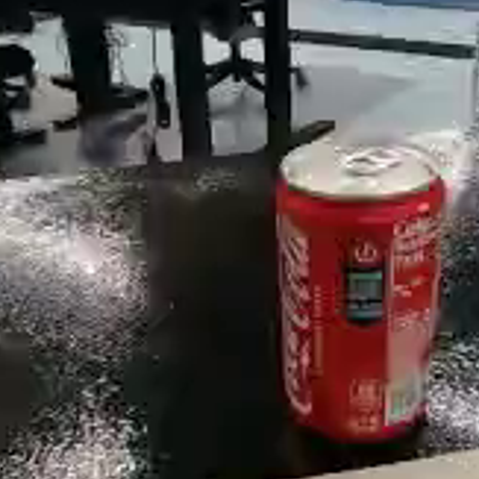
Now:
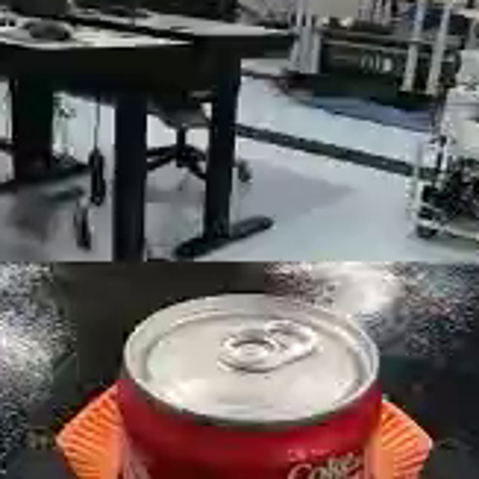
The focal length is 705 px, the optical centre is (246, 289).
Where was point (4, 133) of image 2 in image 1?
[63, 70]
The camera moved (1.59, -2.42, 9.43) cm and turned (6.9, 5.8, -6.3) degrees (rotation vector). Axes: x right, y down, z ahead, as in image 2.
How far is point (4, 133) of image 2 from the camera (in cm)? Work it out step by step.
Same point in image 1: (63, 70)
Lens distortion: small
With the camera's turn undone = (63, 70) rotated by (-6.9, -5.8, 6.3) degrees = (13, 133)
Shift in x = 13 - 4 = 9 px, too small to triangulate
Depth by eye: about 387.0 cm
